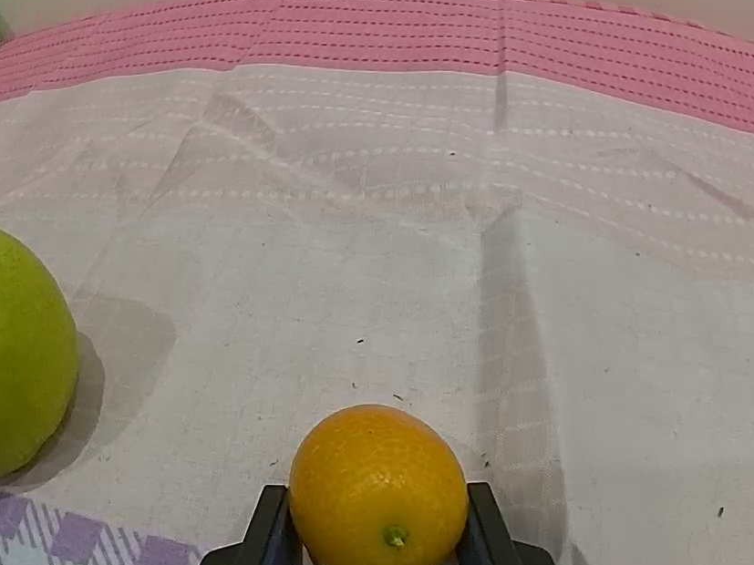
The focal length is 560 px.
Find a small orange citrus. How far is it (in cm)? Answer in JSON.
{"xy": [378, 493], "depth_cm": 9.7}
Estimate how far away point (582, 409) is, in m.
0.132
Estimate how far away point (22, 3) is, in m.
0.355
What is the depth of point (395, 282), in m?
0.165
